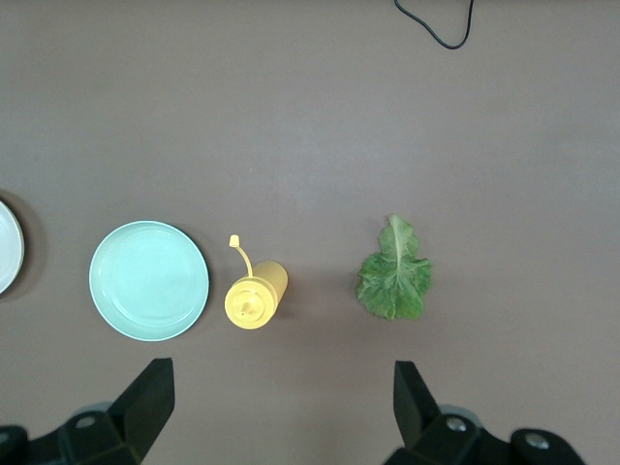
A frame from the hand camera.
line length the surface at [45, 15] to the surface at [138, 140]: 250 mm
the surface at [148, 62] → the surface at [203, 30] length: 104 mm
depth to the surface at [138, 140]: 615 mm
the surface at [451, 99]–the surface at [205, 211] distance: 435 mm
